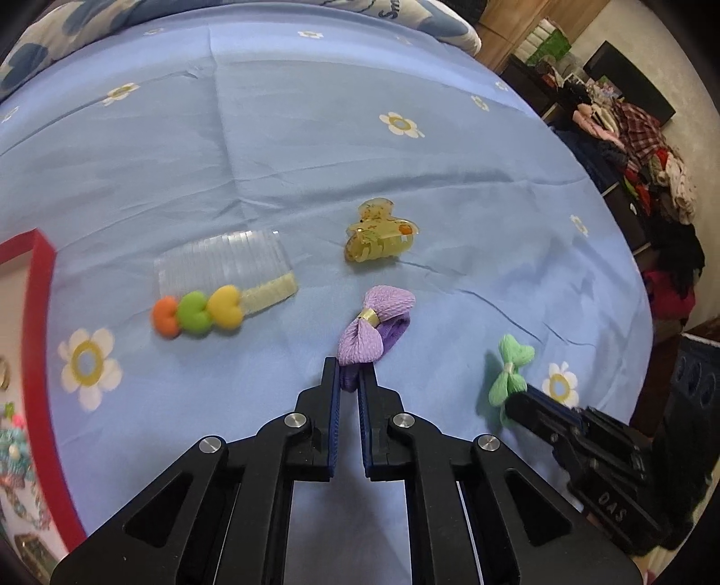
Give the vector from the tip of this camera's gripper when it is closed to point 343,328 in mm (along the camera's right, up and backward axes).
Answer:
(-2, 18, -20)

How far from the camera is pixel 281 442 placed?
0.07 meters

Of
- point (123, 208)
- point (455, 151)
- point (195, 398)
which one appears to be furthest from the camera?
point (455, 151)

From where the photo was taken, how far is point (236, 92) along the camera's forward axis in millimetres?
202

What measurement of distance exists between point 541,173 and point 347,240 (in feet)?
1.33

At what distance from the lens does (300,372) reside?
0.438 ft

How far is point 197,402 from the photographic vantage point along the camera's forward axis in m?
0.11

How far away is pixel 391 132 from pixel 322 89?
95 mm

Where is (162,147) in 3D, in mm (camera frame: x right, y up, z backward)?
(-144, 117, -158)

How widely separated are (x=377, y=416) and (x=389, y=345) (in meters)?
0.07

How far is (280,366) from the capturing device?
13.2 centimetres

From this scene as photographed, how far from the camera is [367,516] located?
0.11 m

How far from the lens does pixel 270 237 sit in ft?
0.52

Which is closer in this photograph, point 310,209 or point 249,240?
point 249,240

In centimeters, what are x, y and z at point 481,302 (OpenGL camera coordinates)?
(9.8, -0.4, -18.6)

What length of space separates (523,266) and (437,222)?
0.324ft

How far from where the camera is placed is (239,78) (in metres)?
0.21

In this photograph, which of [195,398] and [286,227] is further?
[286,227]

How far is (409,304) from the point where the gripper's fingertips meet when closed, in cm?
4.5

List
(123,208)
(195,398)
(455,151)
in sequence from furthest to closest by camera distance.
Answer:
(455,151) > (123,208) > (195,398)

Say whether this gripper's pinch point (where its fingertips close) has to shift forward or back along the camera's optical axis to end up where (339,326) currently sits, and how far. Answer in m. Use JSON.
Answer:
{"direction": "forward", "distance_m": 0.020}

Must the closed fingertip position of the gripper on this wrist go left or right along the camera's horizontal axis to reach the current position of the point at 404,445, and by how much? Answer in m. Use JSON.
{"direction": "right", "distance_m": 0.017}

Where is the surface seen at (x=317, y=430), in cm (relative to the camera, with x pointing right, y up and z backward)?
(-0.9, -4.0, -7.6)

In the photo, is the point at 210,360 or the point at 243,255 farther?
the point at 243,255

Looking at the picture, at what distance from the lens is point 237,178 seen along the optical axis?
0.17 m

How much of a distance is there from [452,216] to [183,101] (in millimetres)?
275

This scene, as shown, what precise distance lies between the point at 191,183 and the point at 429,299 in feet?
0.58
